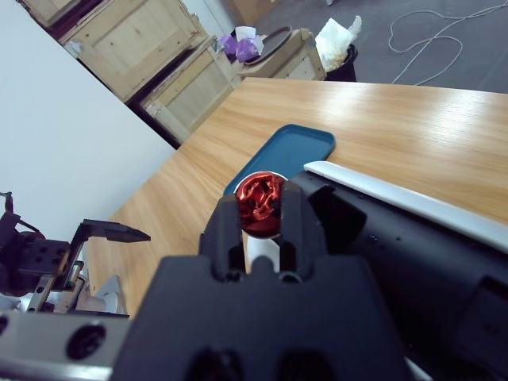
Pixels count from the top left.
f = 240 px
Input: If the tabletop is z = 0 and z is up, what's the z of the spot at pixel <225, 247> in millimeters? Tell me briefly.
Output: Measured up from the tabletop, the spot at pixel <225, 247> is at 272mm.
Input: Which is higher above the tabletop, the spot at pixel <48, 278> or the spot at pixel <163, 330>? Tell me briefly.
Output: The one that's higher is the spot at pixel <163, 330>.
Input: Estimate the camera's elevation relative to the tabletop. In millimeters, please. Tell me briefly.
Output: The lens's height over the tabletop is 326mm.
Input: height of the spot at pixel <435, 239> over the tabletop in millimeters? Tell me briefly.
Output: The spot at pixel <435, 239> is 221mm above the tabletop.
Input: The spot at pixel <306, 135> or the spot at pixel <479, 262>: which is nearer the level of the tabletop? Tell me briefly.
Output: The one that's lower is the spot at pixel <306, 135>.
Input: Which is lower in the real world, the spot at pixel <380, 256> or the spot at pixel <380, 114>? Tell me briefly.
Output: The one that's lower is the spot at pixel <380, 114>.
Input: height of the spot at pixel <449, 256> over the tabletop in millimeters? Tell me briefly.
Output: The spot at pixel <449, 256> is 222mm above the tabletop.
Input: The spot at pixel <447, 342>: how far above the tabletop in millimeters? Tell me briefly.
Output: The spot at pixel <447, 342> is 222mm above the tabletop.
